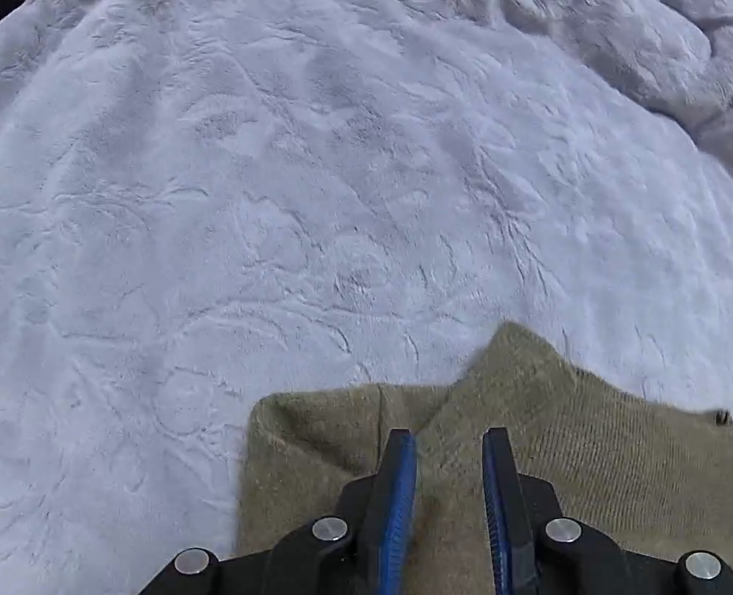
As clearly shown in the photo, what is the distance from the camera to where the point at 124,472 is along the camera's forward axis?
5.70 inches

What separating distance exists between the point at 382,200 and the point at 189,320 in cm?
10.6

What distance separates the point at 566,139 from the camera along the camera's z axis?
28.1 centimetres

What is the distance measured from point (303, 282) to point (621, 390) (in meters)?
0.167

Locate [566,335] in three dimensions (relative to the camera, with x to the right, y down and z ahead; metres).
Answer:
(0.100, 0.019, 0.212)

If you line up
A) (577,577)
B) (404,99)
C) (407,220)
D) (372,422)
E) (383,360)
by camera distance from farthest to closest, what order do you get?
(404,99)
(407,220)
(383,360)
(372,422)
(577,577)

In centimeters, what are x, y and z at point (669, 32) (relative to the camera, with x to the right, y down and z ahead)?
(30.4, -29.5, 34.6)

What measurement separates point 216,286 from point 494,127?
0.628ft

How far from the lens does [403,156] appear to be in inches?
9.15

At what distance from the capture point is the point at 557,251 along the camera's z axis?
23.3cm

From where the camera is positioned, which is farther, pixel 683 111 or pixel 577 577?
pixel 683 111

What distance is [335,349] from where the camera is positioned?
18.4 cm

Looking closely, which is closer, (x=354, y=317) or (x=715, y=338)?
(x=354, y=317)

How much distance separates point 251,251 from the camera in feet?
0.624

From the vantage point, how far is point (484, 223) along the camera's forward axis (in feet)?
0.747

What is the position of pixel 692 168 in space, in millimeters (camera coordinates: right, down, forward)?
(302, -131, 339)

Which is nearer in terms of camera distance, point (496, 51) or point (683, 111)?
point (496, 51)

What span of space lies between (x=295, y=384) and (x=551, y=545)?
125 millimetres

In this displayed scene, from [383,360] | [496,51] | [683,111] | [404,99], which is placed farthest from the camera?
[683,111]

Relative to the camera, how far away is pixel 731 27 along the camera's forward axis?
0.331 meters

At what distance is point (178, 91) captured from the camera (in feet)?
0.701

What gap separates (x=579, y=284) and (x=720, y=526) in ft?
0.533

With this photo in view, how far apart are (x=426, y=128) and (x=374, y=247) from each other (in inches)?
3.45
